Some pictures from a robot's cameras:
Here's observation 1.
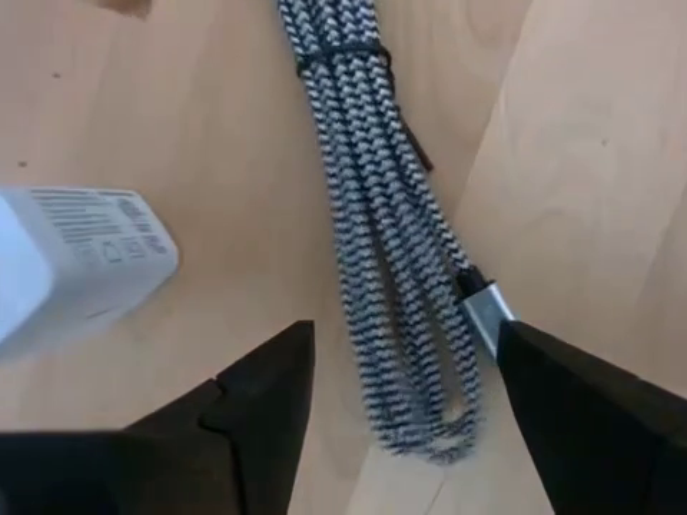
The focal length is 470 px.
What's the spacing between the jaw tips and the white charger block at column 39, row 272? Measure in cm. The straight-line distance between the gripper tips and the white charger block at column 39, row 272 is 7.6 cm.
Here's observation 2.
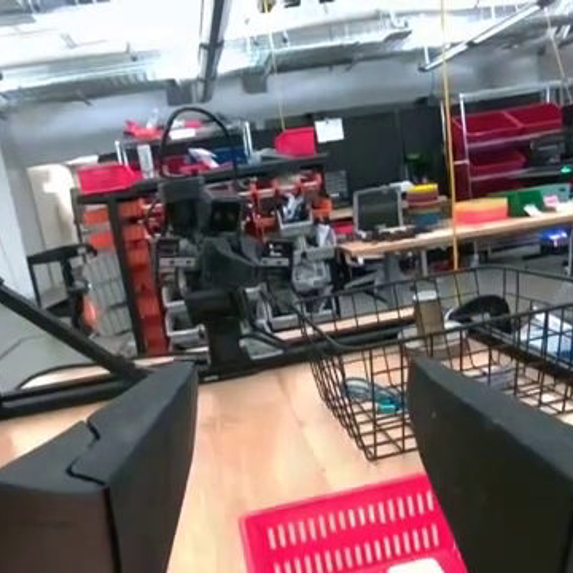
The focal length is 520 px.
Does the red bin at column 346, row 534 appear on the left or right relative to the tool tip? In this image, the red bin at column 346, row 534 sits on the gripper's right.
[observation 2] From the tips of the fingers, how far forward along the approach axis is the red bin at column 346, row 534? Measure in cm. The remaining forward travel before the fingers are even with the red bin at column 346, row 534 is 16.8 cm.
